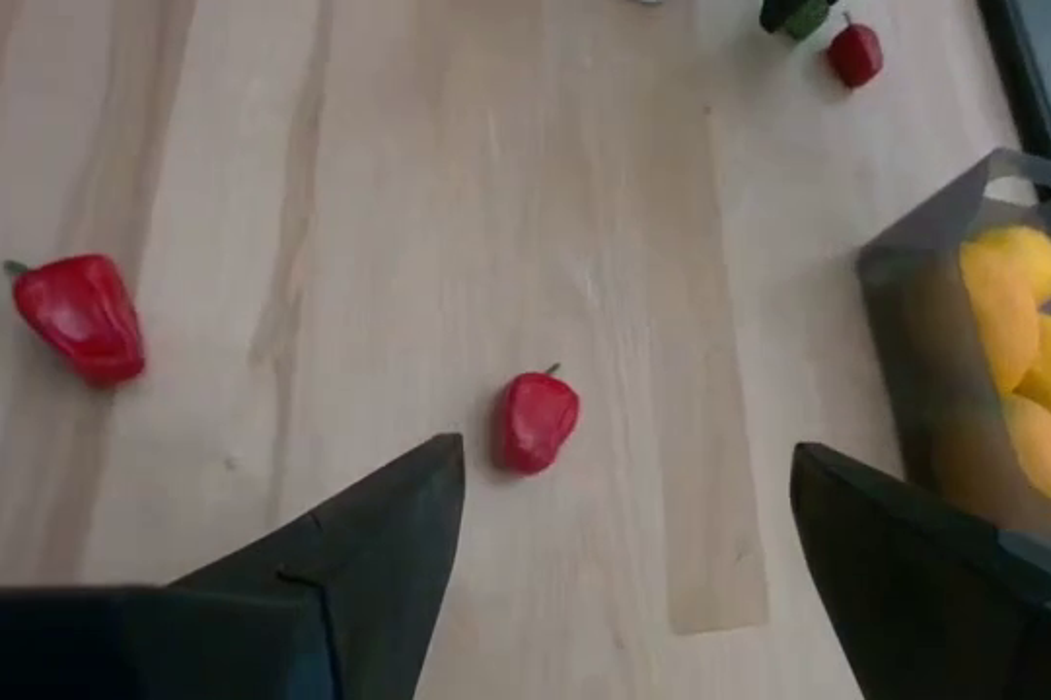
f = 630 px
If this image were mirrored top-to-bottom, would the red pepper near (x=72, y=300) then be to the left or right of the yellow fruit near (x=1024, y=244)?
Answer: left
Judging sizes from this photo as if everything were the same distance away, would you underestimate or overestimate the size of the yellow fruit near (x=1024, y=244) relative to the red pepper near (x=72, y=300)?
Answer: underestimate
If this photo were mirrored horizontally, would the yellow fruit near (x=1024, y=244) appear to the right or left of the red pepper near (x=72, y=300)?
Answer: left
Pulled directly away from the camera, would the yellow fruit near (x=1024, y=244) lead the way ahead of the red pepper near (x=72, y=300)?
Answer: yes
